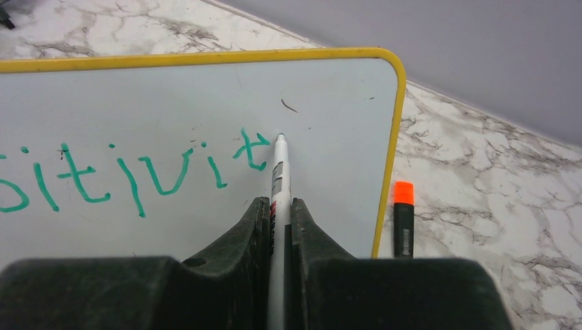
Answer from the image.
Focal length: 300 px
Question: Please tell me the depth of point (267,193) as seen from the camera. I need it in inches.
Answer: about 8.2 inches

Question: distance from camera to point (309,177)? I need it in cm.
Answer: about 21.1 centimeters

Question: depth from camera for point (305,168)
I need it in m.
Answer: about 0.207 meters

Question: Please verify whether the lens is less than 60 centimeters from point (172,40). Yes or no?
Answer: yes

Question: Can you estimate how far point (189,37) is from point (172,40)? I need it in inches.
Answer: about 1.1 inches

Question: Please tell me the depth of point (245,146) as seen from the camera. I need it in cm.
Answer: about 18.9 centimeters

